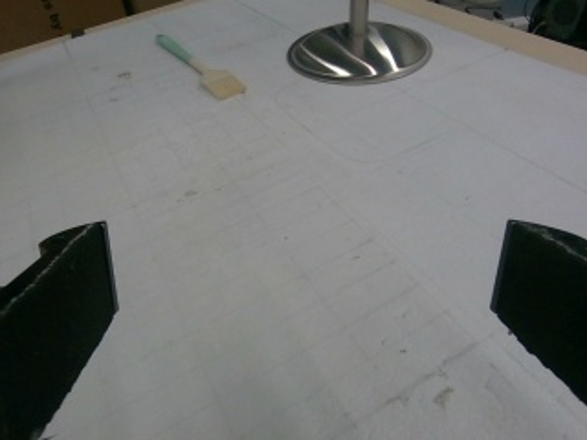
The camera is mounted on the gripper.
I need the depth offset of the point at x=499, y=224 relative to the point at x=586, y=418, please. Report lengths in centimetres. Return JSON. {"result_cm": 7.6}
How much distance separates the camera from the point at x=33, y=143 (centimetres)? Return JSON. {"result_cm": 34.7}
Which is closest to the camera between the point at x=94, y=151 and the point at x=132, y=307? Return JSON. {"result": "point at x=132, y=307"}
